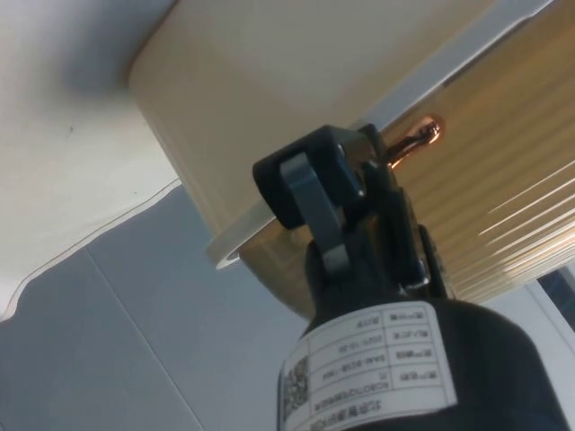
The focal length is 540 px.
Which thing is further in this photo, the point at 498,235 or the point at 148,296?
the point at 148,296

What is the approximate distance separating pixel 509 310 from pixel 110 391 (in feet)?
3.281

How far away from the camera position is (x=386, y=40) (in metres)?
0.247

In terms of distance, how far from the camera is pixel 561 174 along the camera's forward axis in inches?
10.21

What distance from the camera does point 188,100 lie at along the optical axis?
0.324 m

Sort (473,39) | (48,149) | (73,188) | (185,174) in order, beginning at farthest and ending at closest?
(73,188), (48,149), (185,174), (473,39)

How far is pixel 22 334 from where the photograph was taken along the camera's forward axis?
1.353 m

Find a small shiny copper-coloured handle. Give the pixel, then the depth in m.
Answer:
[414, 141], 0.254 m

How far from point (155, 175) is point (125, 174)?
6.0 cm

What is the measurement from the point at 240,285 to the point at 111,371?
0.374 meters

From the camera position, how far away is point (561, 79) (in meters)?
0.228

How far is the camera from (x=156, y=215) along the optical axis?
1.353 meters

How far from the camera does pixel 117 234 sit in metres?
1.353

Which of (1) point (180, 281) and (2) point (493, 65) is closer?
(2) point (493, 65)

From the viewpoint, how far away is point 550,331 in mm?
1357

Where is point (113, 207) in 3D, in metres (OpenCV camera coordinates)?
(-0.192, -0.019, 0.600)

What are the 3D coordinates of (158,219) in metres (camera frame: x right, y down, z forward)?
(-0.324, -0.014, 1.353)
